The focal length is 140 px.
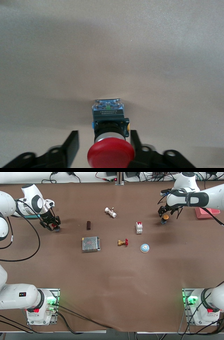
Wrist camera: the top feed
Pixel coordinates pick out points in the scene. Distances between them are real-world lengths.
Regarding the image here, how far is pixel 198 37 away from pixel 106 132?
141 mm

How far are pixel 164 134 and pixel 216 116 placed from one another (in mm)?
80

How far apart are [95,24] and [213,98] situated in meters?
0.180

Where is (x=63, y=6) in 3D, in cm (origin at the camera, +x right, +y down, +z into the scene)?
(-4.7, -7.5, 12.8)

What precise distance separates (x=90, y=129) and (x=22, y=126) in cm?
8.8

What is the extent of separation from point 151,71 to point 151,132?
9.4cm

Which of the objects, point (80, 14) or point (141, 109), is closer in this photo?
point (80, 14)

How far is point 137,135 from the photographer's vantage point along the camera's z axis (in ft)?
0.465

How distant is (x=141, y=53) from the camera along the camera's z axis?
151mm

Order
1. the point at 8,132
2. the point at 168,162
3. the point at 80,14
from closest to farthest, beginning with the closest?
1. the point at 168,162
2. the point at 80,14
3. the point at 8,132

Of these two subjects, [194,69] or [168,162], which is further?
[194,69]

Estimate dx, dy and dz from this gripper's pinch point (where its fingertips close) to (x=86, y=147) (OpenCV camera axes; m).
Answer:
(-0.029, 0.029, 0.035)

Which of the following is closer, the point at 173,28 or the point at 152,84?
the point at 173,28

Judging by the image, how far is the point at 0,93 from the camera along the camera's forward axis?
0.513ft

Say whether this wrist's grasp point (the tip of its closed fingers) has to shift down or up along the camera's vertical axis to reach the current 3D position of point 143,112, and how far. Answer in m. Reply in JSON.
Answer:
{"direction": "up", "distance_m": 0.026}

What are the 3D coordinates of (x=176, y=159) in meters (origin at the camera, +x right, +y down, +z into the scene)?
(0.046, 0.054, 0.098)

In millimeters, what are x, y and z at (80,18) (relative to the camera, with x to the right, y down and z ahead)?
(-33, -66, 133)

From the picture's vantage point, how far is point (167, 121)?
192 mm

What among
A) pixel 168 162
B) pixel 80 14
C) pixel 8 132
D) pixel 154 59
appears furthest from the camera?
pixel 8 132

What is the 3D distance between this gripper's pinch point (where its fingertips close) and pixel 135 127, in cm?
5.1

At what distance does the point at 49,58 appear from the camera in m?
0.146

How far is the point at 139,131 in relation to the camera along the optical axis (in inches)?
7.71

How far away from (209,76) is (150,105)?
0.268 feet

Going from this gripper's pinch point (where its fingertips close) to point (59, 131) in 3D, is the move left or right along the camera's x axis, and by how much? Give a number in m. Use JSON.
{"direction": "left", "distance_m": 0.063}

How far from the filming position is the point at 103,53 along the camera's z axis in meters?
0.148

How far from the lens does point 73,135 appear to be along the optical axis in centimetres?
14.3

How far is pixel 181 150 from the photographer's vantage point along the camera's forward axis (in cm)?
21.9
